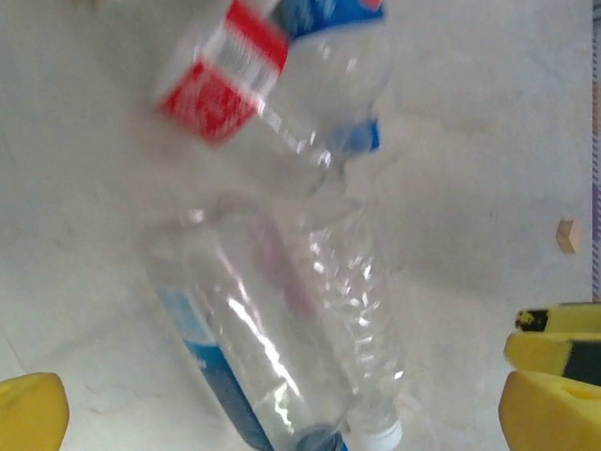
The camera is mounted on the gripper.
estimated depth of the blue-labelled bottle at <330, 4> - 224mm
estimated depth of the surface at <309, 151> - 201mm
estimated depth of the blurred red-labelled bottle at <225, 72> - 168mm
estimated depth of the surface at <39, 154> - 172mm
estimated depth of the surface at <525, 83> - 503mm
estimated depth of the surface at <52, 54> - 178mm
